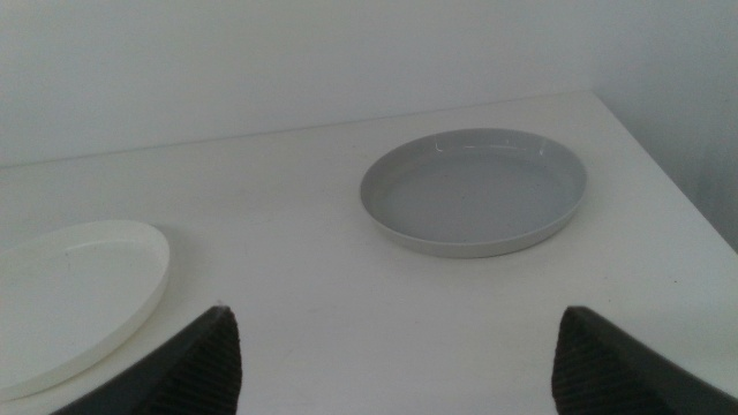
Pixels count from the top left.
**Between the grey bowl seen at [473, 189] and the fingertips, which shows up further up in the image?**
the grey bowl seen at [473, 189]

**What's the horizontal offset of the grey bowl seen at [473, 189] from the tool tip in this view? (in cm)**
right: 8.2 centimeters

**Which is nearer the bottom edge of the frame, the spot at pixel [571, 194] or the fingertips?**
the fingertips

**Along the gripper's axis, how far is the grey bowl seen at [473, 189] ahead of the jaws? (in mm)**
approximately 329 millimeters

